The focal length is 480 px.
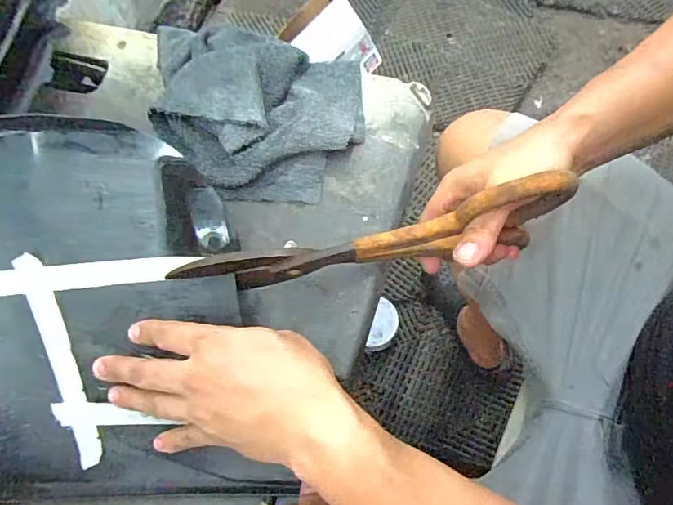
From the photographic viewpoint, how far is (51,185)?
38.8 cm

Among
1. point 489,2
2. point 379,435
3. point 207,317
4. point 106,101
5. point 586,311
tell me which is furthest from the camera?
point 489,2

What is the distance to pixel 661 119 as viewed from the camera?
339 millimetres

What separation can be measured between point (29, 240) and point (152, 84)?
0.226 metres

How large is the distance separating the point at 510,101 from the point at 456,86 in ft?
0.479

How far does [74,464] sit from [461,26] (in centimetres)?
131.2

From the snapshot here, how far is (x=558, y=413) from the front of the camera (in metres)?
0.413

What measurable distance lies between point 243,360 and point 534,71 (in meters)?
1.205

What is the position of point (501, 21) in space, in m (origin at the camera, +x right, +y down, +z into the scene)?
(0.449, -0.611, 1.311)

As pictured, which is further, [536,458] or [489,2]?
[489,2]

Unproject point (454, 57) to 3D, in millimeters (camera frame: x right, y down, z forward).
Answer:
(311, -497, 1270)

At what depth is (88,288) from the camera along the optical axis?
0.388 metres

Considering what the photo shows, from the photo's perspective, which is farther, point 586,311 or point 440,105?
point 440,105

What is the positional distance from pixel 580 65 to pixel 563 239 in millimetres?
1015

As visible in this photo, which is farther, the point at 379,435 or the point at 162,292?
the point at 162,292

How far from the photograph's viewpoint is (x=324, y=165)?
0.466 metres

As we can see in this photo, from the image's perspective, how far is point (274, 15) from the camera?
1406mm

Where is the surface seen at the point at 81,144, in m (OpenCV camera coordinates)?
(-0.187, -0.078, 0.389)

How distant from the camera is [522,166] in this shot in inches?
13.57

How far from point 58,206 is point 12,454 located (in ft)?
0.641

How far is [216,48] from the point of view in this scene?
0.489 metres

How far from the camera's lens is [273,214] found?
18.02 inches

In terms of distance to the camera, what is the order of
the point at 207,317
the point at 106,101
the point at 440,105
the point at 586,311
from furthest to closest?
1. the point at 440,105
2. the point at 106,101
3. the point at 586,311
4. the point at 207,317
